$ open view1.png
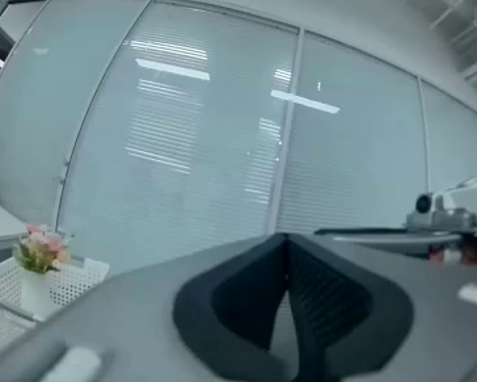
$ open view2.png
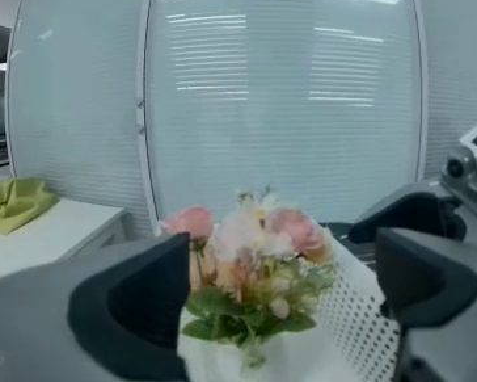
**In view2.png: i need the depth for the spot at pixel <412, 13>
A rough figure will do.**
about 386 millimetres

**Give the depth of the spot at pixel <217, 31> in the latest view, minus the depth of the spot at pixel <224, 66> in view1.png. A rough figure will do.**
-423 millimetres

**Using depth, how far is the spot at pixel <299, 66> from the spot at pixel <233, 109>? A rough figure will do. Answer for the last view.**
about 288 millimetres

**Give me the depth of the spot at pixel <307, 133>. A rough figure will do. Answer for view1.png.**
about 997 millimetres

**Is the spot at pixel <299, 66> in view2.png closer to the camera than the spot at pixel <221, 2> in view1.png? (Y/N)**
Y

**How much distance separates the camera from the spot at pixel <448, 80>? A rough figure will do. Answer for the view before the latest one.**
about 999 millimetres

